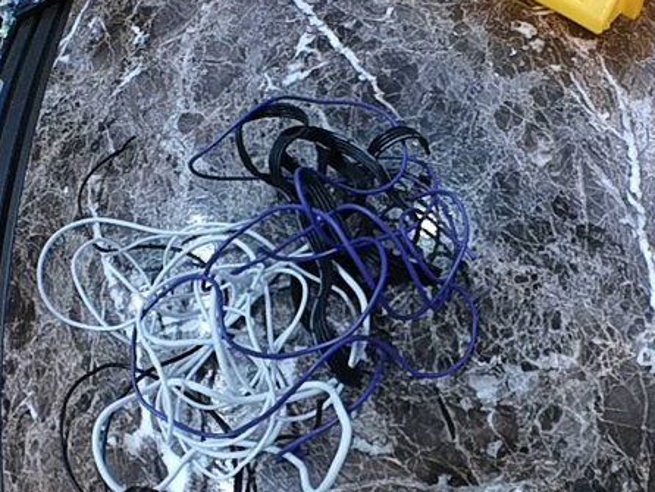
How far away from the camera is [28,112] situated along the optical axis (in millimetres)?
331

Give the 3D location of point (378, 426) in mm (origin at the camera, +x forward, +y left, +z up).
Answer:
(185, -19, -70)

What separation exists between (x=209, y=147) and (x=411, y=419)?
173 millimetres

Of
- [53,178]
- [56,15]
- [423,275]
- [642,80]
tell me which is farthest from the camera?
[56,15]

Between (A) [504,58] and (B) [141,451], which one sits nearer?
(B) [141,451]

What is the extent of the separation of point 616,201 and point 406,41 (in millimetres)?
146

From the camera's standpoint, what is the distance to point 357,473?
0.179 meters

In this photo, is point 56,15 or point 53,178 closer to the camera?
point 53,178

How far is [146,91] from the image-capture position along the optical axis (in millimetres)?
302

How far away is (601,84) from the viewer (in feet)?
0.755

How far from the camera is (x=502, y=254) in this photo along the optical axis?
204mm

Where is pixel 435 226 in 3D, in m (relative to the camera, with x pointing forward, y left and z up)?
(0.200, -0.043, 0.008)

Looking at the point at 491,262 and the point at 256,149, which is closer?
the point at 491,262

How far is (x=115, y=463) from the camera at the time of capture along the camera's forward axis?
201 millimetres

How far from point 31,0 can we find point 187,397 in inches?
17.48

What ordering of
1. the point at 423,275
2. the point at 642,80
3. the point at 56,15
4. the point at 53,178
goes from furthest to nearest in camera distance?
the point at 56,15, the point at 53,178, the point at 642,80, the point at 423,275

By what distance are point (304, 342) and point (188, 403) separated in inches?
2.15

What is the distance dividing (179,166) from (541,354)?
0.665 ft

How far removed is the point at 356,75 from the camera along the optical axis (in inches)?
10.44

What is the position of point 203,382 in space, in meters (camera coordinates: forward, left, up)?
(0.206, 0.054, -0.058)

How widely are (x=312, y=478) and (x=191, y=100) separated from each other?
21.9 cm

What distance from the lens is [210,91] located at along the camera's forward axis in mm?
286

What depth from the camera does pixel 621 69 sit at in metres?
0.232
